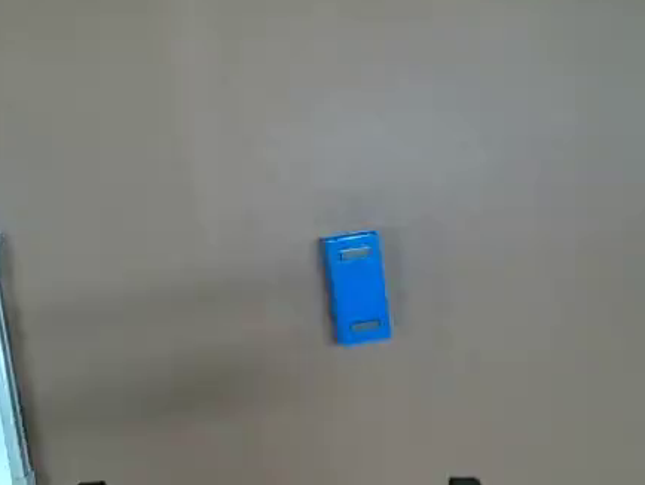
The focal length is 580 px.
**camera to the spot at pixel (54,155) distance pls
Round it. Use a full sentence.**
From where the picture was taken, the spot at pixel (54,155) is about 22 inches away.

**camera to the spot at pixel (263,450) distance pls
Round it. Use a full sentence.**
From where the picture was taken, the spot at pixel (263,450) is about 23 inches away.

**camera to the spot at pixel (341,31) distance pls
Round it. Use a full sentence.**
From where the picture was taken, the spot at pixel (341,31) is about 23 inches away.

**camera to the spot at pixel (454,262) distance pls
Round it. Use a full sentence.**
From where the picture was taken, the spot at pixel (454,262) is about 23 inches away.

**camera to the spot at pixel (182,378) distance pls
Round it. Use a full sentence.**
From where the picture was taken, the spot at pixel (182,378) is about 23 inches away.

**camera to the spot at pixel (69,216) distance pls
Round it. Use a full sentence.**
From where the picture was taken, the spot at pixel (69,216) is about 22 inches away.

